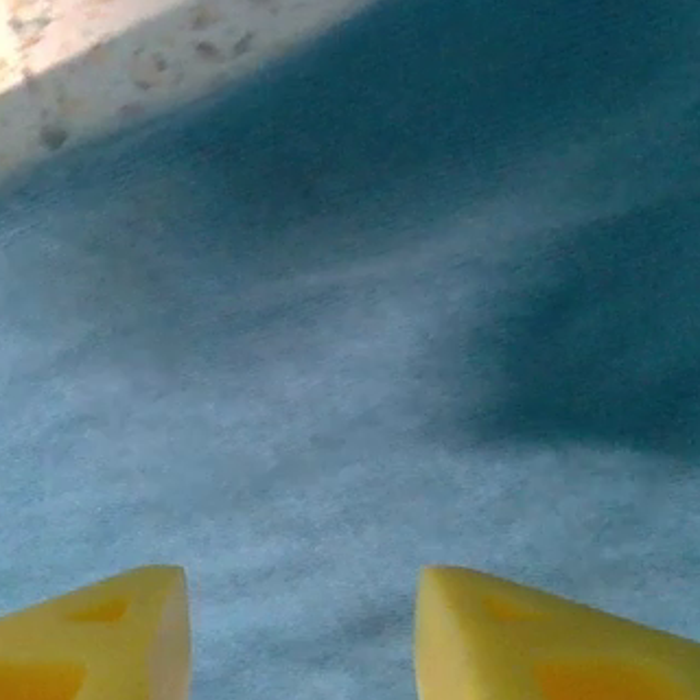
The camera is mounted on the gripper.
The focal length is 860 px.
(1) Up or down, and how much, to bring the fingers in line with the blue cloth at column 569, row 281 in the wrist camera picture? Reply in plain English.
Solution: To bring the jaws onto the blue cloth at column 569, row 281 vertically in the wrist view, the gripper should travel 3.2cm up.
(2) If we only count the gripper's forward direction, how far is the blue cloth at column 569, row 281 from the fingertips? Reply in plain English.
Solution: Looking down the gripper's axis, the fingertips are behind the blue cloth at column 569, row 281 by 1.6cm.
(3) Test item: indicate whether the blue cloth at column 569, row 281 is located left or right of the gripper. Reply in plain English.
Solution: To reach the blue cloth at column 569, row 281, the hand has to go right.
